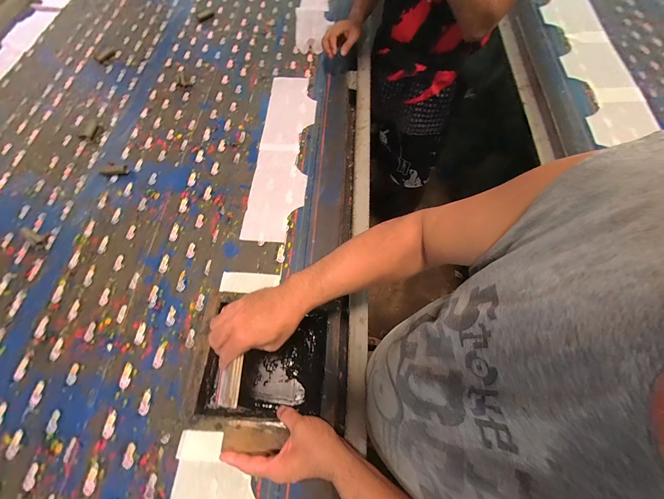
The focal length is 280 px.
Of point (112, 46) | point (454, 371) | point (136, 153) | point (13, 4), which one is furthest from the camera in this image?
point (13, 4)

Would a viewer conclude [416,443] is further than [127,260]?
No

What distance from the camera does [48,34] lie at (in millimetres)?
1016

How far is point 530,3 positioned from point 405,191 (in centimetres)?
81.1

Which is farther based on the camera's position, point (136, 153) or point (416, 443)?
point (136, 153)

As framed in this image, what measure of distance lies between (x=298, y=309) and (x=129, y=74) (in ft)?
3.30

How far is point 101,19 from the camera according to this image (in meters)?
1.06

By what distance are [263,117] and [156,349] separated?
0.64m

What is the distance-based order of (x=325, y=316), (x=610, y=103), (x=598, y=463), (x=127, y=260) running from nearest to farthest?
(x=598, y=463), (x=325, y=316), (x=127, y=260), (x=610, y=103)

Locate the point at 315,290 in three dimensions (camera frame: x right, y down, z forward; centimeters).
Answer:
(-2.4, 6.0, 40.9)

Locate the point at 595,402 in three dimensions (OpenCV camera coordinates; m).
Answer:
(0.179, 0.104, 0.190)

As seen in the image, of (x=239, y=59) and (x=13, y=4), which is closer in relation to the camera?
(x=239, y=59)

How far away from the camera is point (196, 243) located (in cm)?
64.0

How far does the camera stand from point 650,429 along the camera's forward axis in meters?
0.17

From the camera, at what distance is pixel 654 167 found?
0.20 metres

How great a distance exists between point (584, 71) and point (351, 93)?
2.502 ft

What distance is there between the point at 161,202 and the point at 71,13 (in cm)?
107.7

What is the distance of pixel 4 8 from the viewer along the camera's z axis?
1158 millimetres

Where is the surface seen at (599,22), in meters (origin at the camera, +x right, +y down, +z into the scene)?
(0.967, -0.818, 1.013)

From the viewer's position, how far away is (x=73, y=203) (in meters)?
0.69

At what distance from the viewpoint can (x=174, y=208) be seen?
2.225 feet

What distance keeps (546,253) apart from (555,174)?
0.344ft

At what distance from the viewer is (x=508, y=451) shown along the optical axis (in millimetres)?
244
